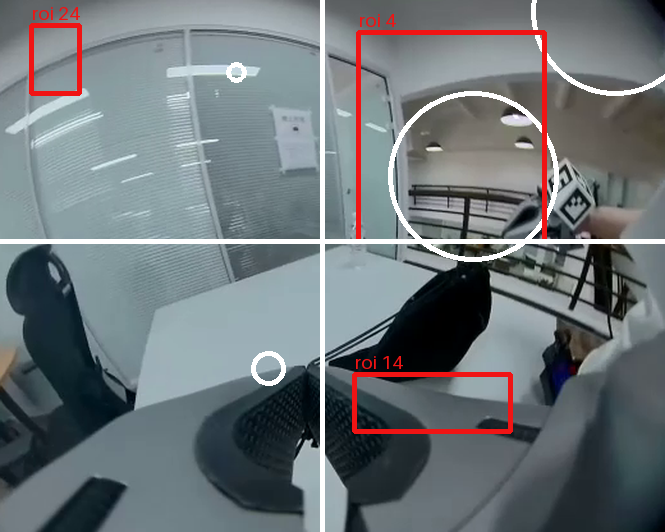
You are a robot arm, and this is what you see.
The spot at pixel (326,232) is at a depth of 5.5 ft.
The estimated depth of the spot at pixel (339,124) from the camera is 5.1 ft.
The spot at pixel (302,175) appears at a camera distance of 4.6 ft.
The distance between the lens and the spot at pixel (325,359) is 1.2 ft.
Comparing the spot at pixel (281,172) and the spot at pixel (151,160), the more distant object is the spot at pixel (281,172).
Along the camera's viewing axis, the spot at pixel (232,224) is 3.8 ft out.
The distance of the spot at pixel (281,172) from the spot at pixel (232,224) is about 1.7 ft.
